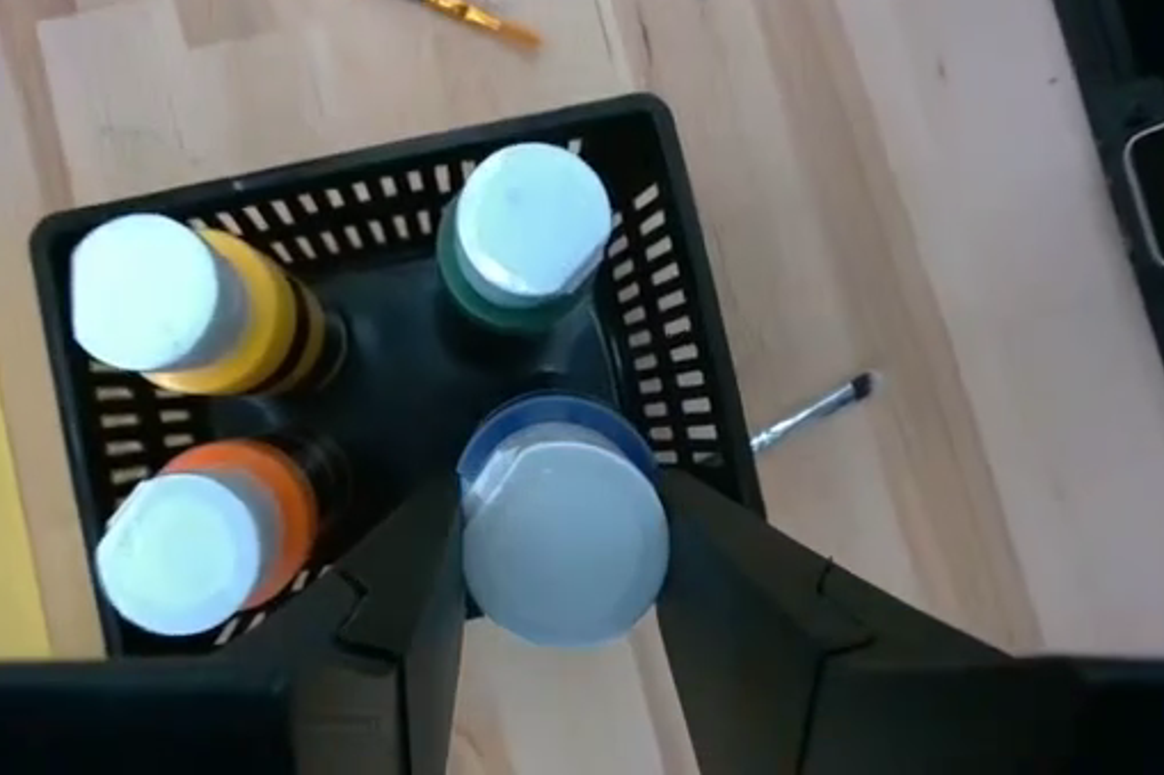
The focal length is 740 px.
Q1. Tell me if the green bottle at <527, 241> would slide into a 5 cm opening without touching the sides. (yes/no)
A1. yes

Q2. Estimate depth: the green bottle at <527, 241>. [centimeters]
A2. around 12.6 cm

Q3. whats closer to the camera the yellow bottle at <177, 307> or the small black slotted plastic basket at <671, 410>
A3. the yellow bottle

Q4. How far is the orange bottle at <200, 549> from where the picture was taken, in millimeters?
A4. around 122 mm

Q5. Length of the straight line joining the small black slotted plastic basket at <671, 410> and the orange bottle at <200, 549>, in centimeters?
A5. around 12.5 cm

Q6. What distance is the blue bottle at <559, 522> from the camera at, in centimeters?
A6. around 9.2 cm

